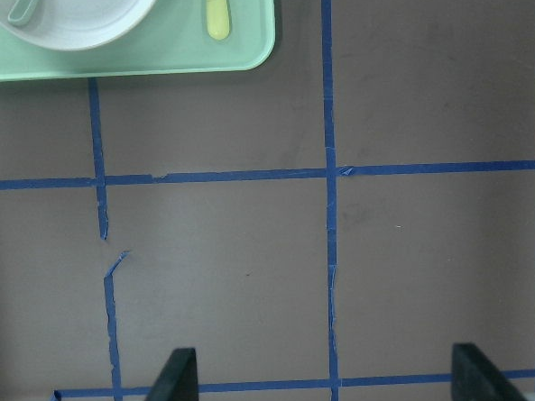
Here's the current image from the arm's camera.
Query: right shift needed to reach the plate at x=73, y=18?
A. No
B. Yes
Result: A
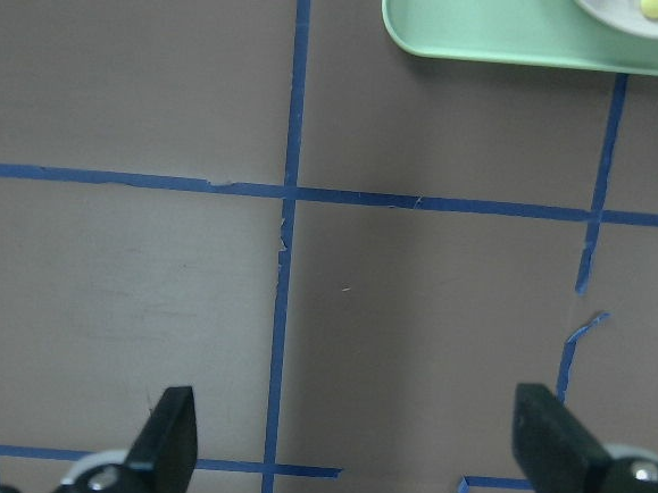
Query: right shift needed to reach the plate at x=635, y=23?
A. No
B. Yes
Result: B
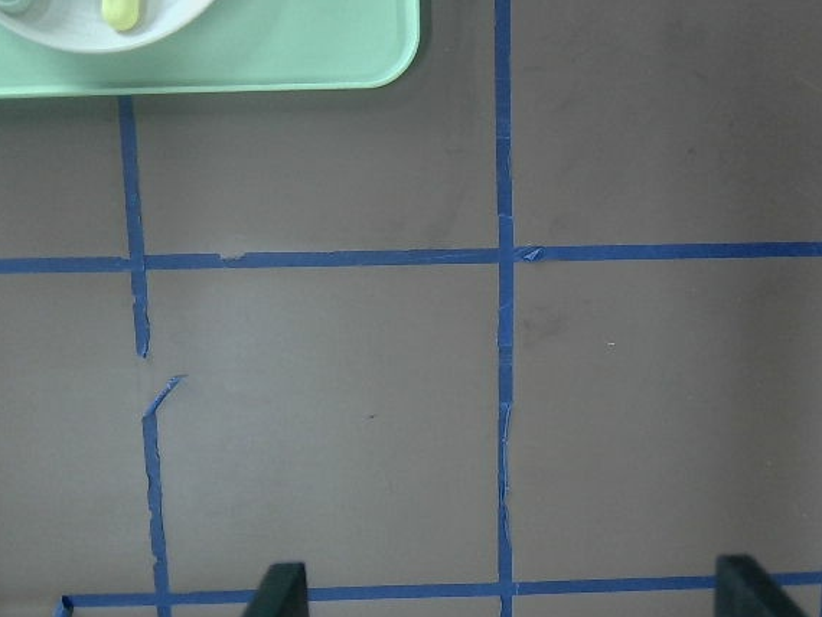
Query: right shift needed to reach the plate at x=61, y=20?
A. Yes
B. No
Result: B
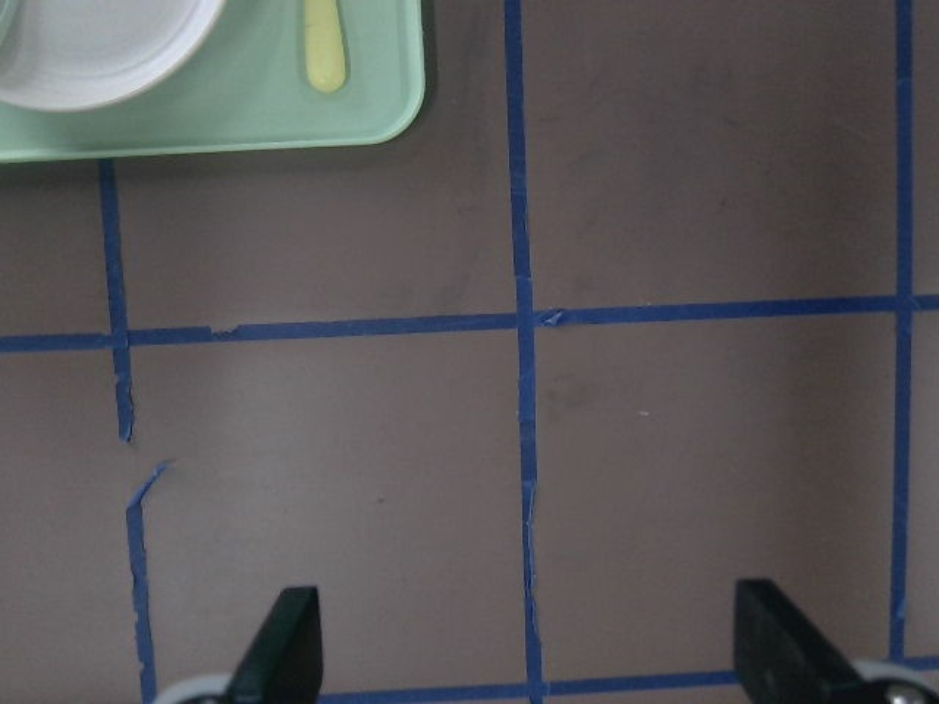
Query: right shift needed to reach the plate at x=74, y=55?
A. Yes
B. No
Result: B
